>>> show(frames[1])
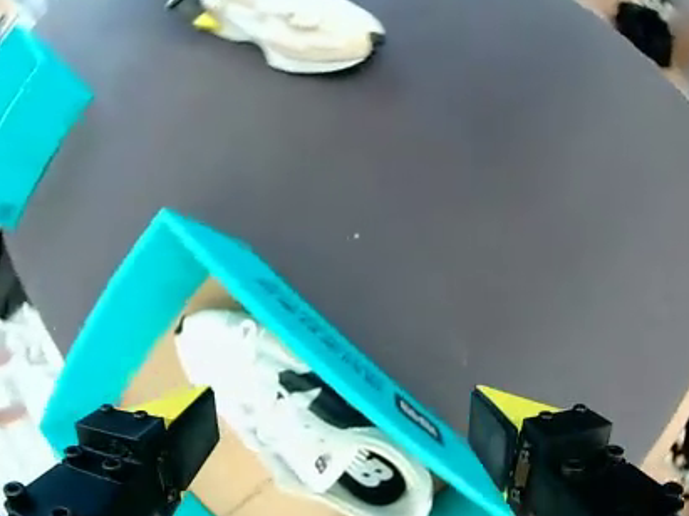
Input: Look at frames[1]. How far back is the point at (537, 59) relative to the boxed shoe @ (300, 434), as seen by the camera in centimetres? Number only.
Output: 12.1
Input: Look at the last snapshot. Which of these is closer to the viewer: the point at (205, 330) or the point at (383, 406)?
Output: point at (383, 406)
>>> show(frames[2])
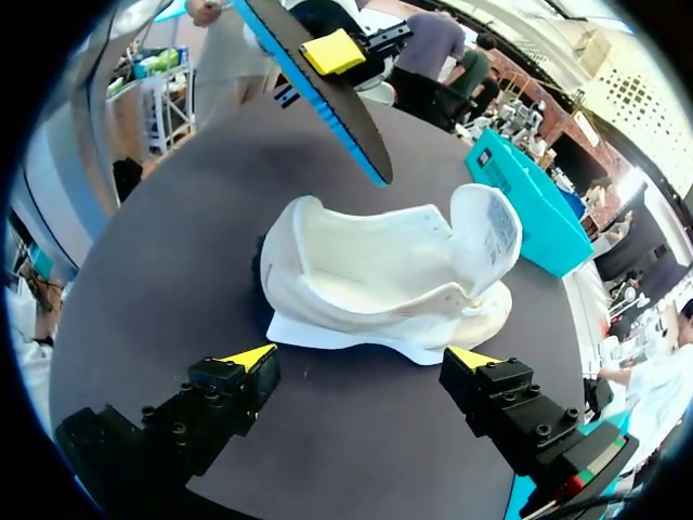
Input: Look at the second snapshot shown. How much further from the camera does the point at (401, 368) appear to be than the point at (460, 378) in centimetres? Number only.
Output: 13.0
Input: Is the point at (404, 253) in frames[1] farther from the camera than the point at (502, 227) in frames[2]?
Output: Yep.
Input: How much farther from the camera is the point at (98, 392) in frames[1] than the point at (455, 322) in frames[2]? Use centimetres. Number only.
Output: 13.4
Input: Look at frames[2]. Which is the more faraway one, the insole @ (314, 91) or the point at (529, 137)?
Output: point at (529, 137)
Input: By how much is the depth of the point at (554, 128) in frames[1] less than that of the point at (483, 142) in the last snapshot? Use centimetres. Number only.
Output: 15.3
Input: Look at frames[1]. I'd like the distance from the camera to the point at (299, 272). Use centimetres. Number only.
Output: 37.3
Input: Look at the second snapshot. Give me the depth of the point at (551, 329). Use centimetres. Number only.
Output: 33.5
